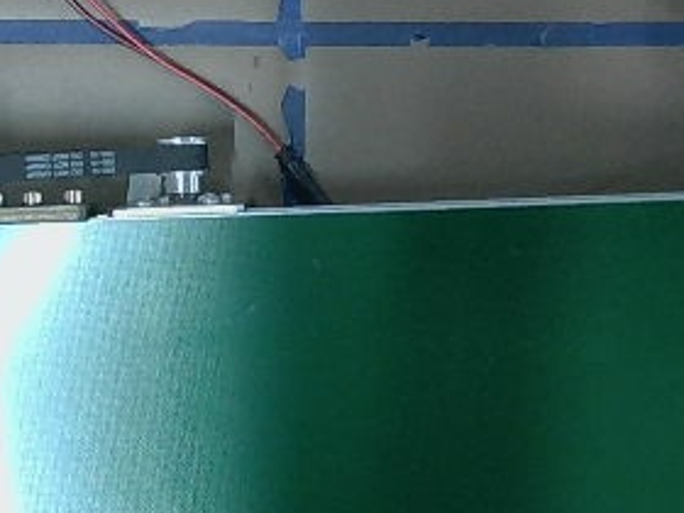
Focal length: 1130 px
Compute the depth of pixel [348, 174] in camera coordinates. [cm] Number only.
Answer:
47.3
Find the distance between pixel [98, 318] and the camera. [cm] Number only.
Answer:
40.0
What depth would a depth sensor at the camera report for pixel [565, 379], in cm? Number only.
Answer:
41.2
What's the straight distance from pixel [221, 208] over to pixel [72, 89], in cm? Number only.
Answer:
10.5
